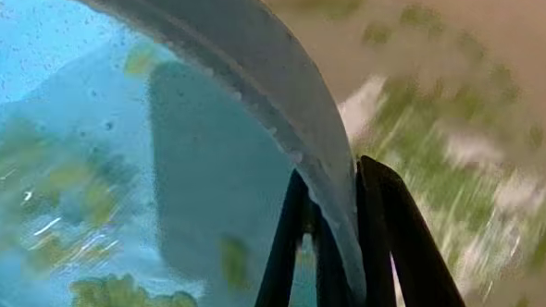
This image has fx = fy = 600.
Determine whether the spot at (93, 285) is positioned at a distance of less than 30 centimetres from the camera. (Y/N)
Y
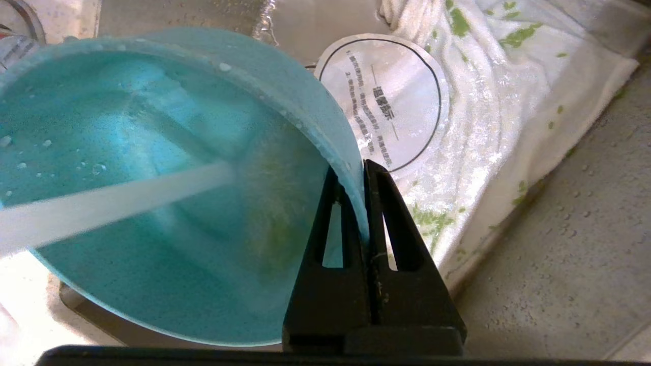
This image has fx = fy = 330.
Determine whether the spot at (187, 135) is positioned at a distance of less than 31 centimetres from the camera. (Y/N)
Y
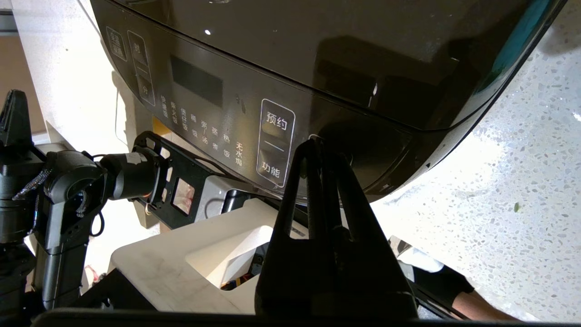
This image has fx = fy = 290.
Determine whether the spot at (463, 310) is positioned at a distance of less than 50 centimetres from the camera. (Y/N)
Y
